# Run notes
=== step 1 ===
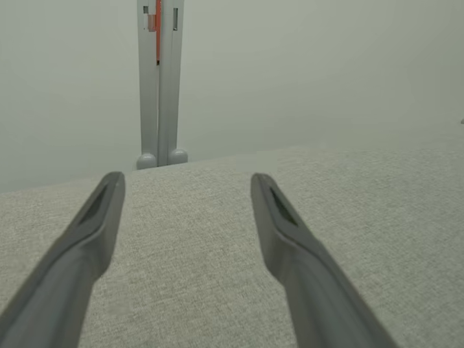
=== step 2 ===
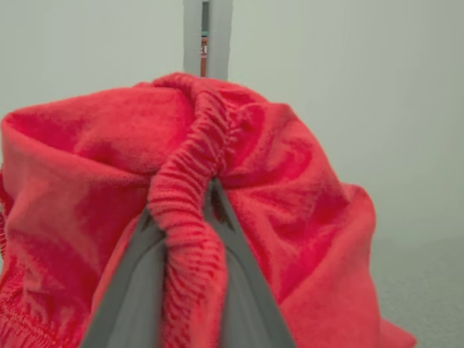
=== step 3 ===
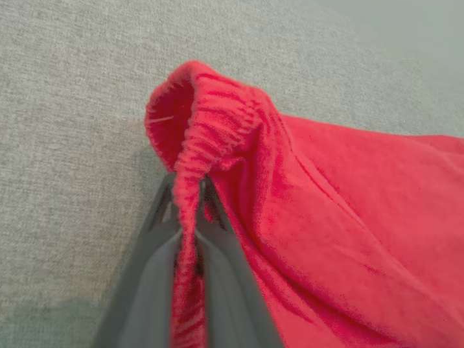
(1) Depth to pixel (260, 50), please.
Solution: 0.224 meters
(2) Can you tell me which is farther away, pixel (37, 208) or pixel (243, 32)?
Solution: pixel (243, 32)
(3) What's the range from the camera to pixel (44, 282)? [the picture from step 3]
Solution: 0.105 meters
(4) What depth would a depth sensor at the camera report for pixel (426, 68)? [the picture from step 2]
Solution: 0.694 meters
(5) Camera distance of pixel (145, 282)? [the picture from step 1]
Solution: 0.174 meters
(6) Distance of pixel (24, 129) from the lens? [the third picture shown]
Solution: 0.119 meters
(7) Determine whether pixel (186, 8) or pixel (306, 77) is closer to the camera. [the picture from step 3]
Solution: pixel (186, 8)
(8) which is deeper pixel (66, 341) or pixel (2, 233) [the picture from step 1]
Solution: pixel (2, 233)
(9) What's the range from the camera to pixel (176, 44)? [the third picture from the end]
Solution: 0.540 meters
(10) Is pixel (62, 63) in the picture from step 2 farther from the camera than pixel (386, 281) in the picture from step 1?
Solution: yep
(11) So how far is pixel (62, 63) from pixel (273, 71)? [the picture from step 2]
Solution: 0.355 meters
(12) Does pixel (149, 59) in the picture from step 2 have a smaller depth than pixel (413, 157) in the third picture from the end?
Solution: nope
